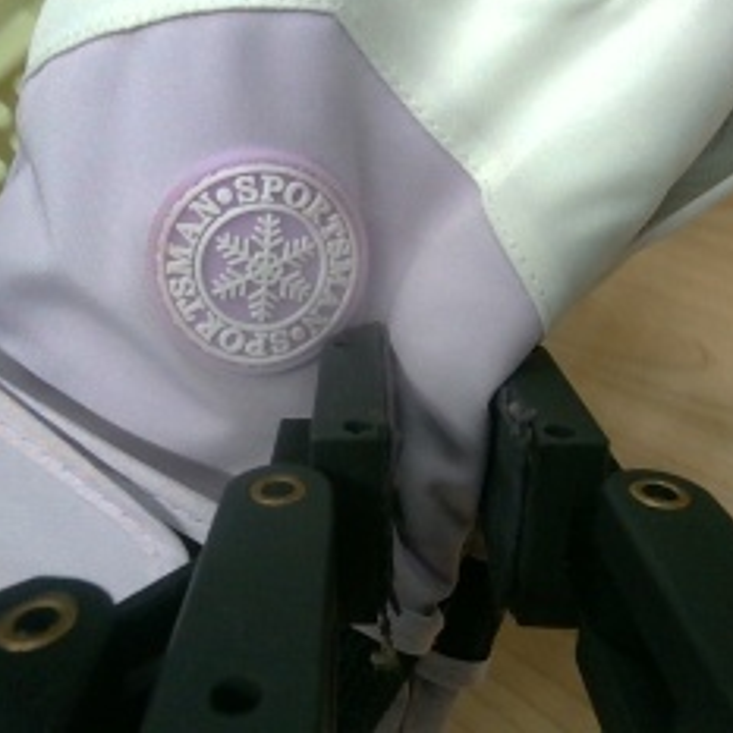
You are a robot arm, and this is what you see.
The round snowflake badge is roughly 3 centimeters across.
